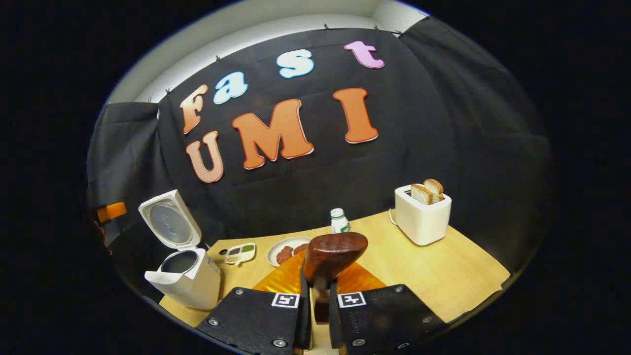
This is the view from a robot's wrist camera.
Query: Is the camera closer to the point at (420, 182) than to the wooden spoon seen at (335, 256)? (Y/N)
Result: N.
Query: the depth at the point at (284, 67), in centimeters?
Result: ~59.5 centimeters.
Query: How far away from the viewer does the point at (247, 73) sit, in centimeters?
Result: ~61.0 centimeters.
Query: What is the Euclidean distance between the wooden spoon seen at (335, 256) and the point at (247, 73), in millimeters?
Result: ~970 millimeters.
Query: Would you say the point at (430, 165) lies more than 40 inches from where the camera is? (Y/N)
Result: N.
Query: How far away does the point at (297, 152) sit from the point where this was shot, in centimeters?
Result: ~71.8 centimeters.
